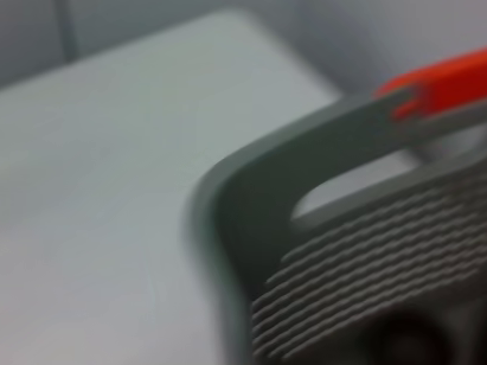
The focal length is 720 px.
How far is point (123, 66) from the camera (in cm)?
71.0
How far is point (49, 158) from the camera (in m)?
0.625
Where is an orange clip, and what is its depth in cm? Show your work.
Location: (459, 77)
Endpoints: (445, 59), (459, 106)
Span in pixels = sqrt((459 - 445)^2 + (106 - 59)^2) = 49 px
Physical span ≈ 2.4 cm
Depth = focal length * physical span / span in pixels = 720 * 2.4 / 49 = 35.3 cm
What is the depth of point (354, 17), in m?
0.735
